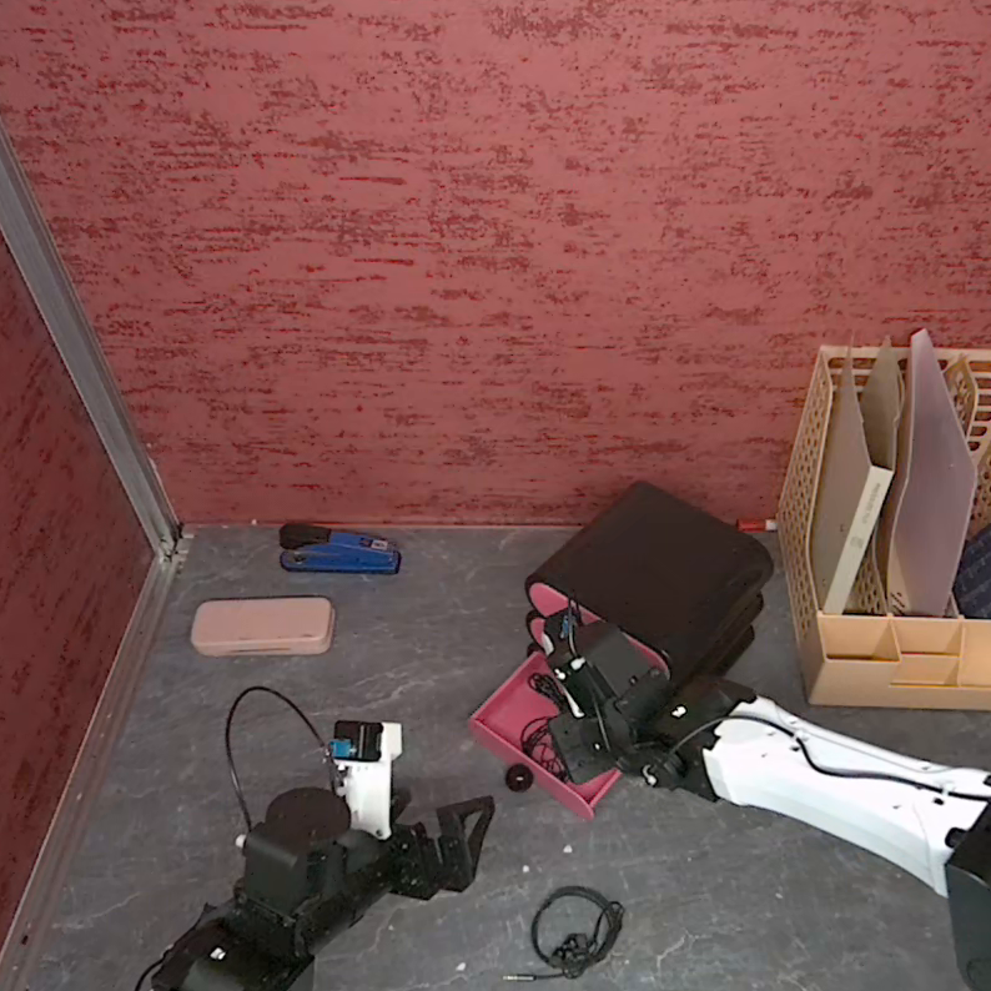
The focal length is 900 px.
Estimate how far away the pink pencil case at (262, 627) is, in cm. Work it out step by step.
Edge pixels: (191, 627), (332, 627)
Real span ≈ 17.3 cm
Span in pixels = 332 - 191 = 141 px
Depth = focal length * real span / span in pixels = 900 * 17.3 / 141 = 110.4 cm
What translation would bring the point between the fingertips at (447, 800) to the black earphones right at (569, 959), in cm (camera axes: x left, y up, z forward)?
-11.0, -16.3, 5.6
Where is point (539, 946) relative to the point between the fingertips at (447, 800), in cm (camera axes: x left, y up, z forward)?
-8.1, -15.6, 6.9
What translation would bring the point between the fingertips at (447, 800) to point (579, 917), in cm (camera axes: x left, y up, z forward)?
-12.1, -13.6, 9.1
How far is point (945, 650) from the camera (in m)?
1.055
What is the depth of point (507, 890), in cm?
91.4
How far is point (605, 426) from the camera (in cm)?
113.3
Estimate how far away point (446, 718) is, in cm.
104.4
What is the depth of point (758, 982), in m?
0.862
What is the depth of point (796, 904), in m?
0.913
